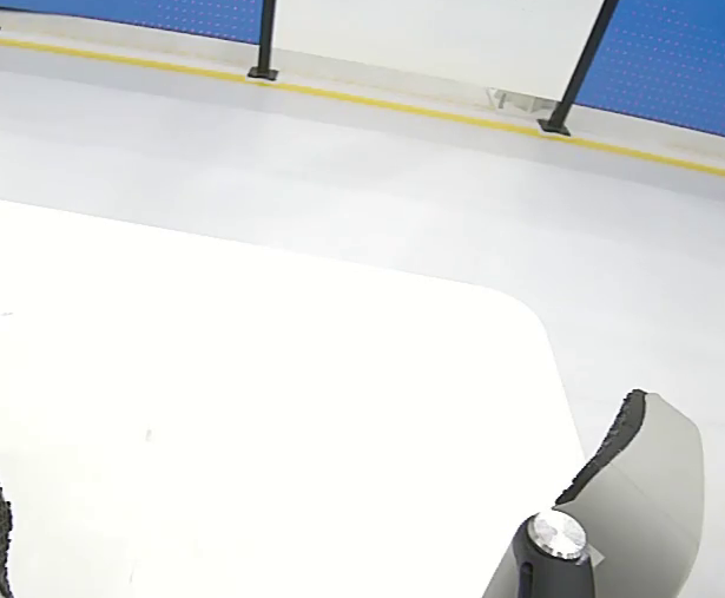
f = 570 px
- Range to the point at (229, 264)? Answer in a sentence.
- In this image, the depth of the point at (229, 264) is roughly 1.7 feet.
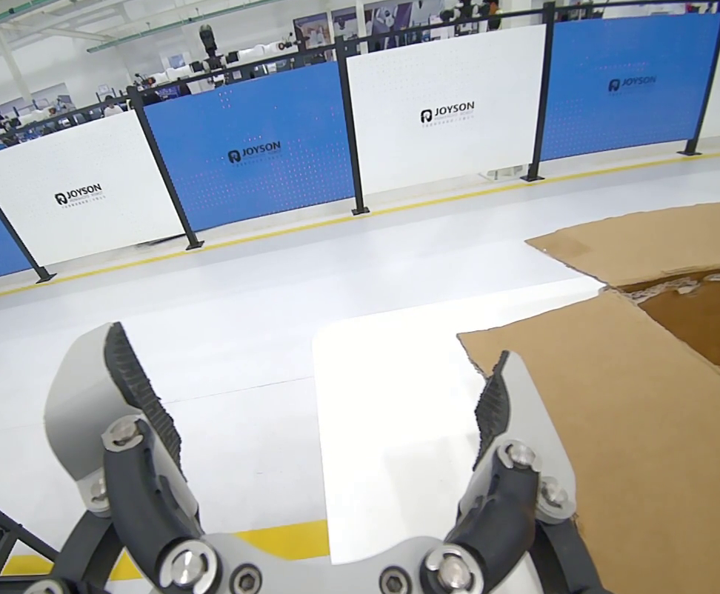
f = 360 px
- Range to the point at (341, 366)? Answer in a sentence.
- In this image, the depth of the point at (341, 366) is roughly 1.6 feet.
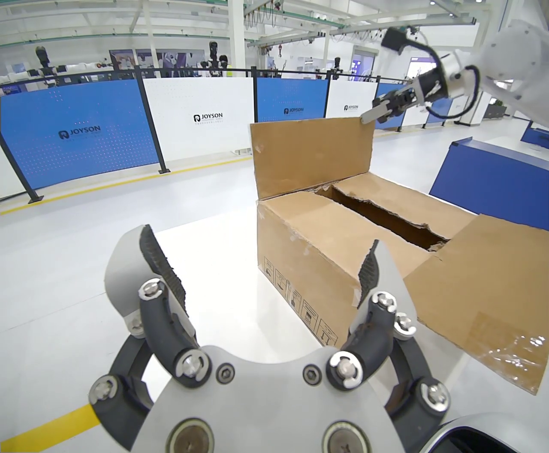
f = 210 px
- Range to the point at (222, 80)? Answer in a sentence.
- In this image, the depth of the point at (222, 80) is roughly 8.3 feet.
